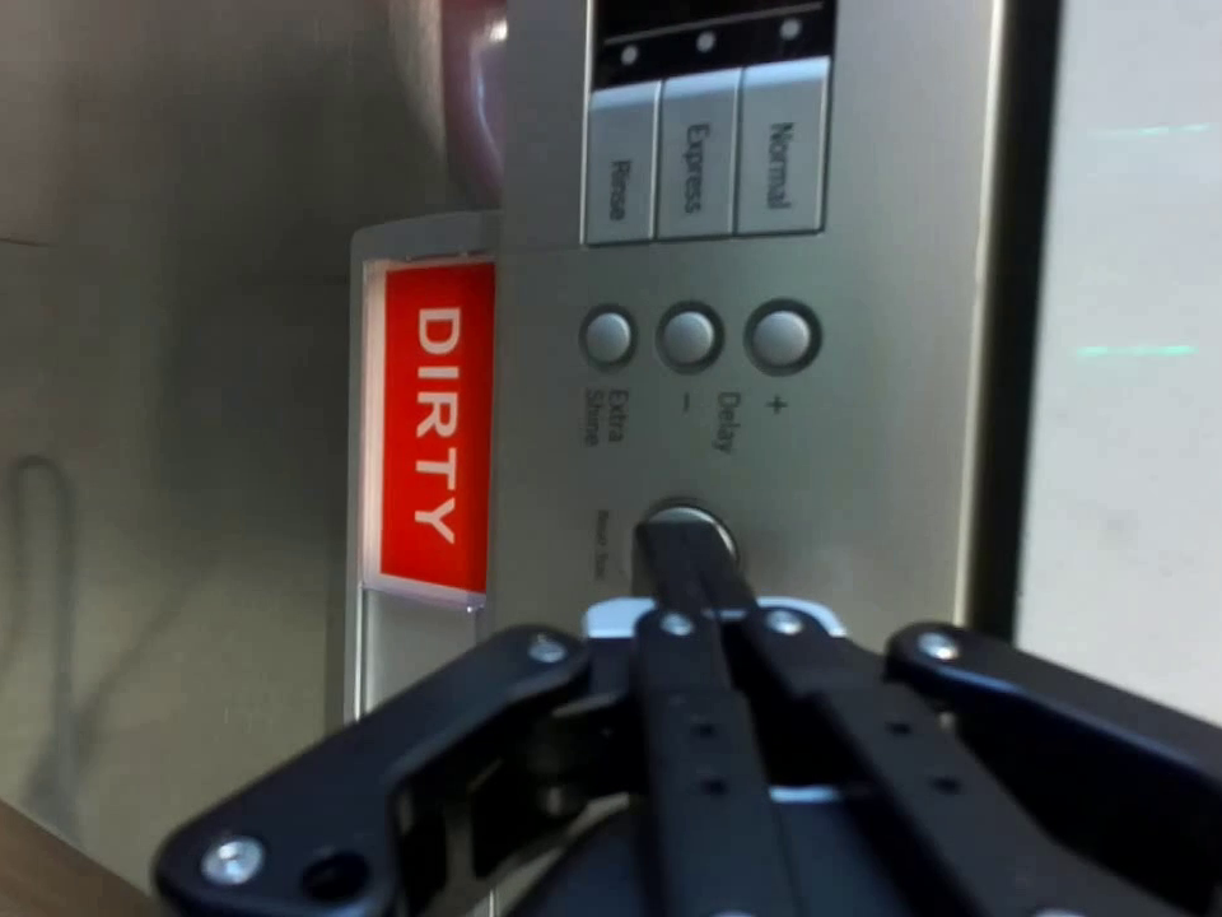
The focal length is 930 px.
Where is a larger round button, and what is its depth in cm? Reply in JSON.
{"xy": [690, 329], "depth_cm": 17.3}
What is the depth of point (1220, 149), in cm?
13.5
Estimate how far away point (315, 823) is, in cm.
8.9
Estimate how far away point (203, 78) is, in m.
0.293
